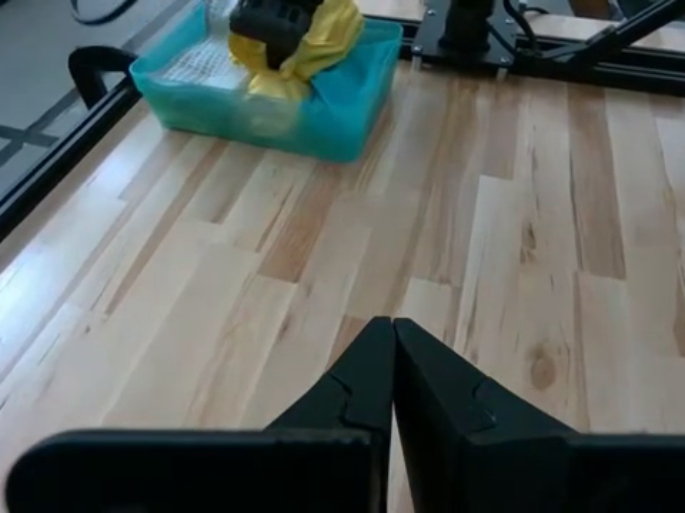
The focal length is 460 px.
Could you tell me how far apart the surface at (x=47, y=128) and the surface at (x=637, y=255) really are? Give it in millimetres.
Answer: Approximately 2356 millimetres
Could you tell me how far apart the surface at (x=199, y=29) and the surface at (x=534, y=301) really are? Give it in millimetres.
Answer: Approximately 500 millimetres
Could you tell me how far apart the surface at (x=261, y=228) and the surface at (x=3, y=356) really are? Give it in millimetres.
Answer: Approximately 225 millimetres
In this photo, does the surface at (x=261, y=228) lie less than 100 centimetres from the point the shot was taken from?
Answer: Yes
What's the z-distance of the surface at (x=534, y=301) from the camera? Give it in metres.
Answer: Approximately 0.376 metres
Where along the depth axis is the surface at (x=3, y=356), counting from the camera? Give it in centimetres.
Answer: Approximately 35.7 centimetres
